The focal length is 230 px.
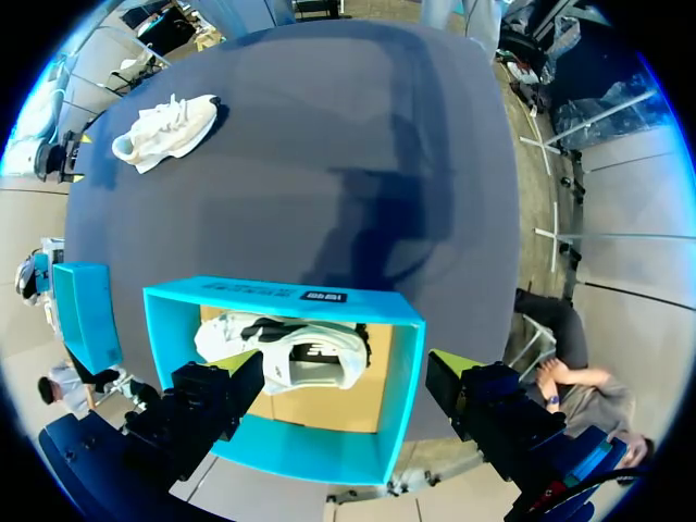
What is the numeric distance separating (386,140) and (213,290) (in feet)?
1.148

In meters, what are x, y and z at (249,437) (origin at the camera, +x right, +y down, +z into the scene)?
(-0.181, 0.322, 0.314)

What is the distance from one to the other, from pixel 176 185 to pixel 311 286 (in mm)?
361

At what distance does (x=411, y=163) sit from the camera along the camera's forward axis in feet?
1.116

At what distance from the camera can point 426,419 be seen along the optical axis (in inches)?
14.50

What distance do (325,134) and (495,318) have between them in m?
0.444

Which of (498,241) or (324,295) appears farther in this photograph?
(498,241)

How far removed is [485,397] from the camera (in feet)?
0.204

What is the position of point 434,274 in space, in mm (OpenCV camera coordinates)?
(142, 13, 352)

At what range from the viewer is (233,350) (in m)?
0.290

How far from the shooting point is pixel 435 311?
0.356m

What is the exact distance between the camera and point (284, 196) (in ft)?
1.162

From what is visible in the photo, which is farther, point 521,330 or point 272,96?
point 521,330

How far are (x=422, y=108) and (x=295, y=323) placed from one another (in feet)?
1.393

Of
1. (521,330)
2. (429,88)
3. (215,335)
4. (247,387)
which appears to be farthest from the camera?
(521,330)

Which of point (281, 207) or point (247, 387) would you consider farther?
point (281, 207)

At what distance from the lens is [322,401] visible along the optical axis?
372 millimetres

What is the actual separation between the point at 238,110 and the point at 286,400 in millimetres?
578

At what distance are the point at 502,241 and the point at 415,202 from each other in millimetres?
179

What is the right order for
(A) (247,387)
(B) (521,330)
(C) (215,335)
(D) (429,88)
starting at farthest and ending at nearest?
(B) (521,330)
(D) (429,88)
(C) (215,335)
(A) (247,387)

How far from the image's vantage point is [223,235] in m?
0.364

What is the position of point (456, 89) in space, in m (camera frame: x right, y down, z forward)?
(0.221, -0.355, 0.321)

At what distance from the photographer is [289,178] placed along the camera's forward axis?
1.153 feet
